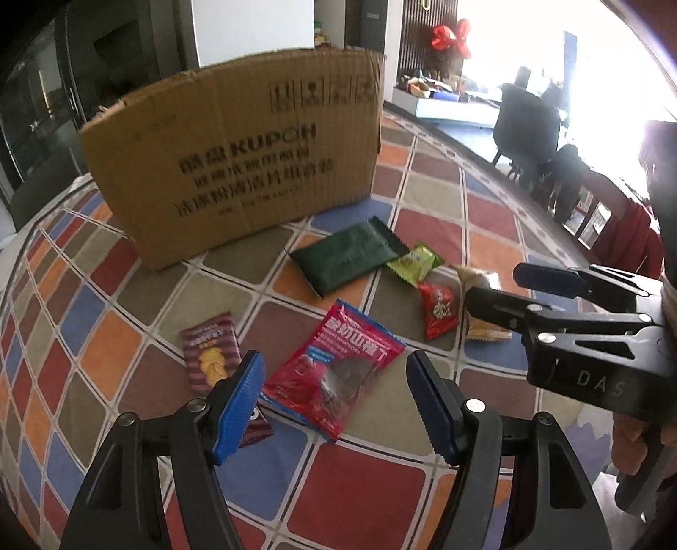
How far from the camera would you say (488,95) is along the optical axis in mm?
2096

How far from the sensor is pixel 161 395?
144 mm

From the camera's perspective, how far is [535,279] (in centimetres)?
14.1

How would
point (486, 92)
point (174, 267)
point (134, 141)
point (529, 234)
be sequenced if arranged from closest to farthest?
point (134, 141) < point (174, 267) < point (529, 234) < point (486, 92)

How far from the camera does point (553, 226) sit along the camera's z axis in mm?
255

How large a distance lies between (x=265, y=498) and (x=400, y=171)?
0.350m

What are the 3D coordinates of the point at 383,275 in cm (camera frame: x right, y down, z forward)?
(3.8, -1.0, 20.4)

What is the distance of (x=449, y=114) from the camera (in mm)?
1907

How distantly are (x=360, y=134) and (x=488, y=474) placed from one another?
0.730 ft

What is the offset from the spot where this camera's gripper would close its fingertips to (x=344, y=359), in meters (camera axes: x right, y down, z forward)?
(0.006, 0.007, 0.019)

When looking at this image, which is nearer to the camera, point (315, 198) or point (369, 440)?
point (369, 440)

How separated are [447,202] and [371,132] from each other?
12.7cm

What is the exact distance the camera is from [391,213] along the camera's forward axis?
24.8 centimetres

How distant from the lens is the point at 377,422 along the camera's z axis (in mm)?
143

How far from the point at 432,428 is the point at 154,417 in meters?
0.176

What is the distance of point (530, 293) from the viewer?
7.66 inches

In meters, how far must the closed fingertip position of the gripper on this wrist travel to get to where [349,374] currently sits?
0.024

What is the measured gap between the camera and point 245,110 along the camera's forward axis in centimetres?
13.2

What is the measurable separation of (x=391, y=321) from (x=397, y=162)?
231mm

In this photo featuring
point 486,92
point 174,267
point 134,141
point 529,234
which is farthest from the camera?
point 486,92

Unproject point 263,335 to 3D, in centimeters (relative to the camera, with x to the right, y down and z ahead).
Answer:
(-5.0, 3.3, 17.4)

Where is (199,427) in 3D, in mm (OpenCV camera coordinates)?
(-41, 43, 63)

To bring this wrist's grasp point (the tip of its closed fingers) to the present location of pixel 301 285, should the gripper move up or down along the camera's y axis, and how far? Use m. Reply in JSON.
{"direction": "up", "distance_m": 0.036}

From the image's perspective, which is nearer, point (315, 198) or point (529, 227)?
point (315, 198)

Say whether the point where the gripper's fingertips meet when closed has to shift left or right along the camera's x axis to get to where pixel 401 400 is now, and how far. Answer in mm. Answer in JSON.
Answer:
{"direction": "right", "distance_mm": 42}

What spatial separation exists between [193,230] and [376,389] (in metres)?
0.184

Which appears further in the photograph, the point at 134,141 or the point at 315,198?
the point at 315,198
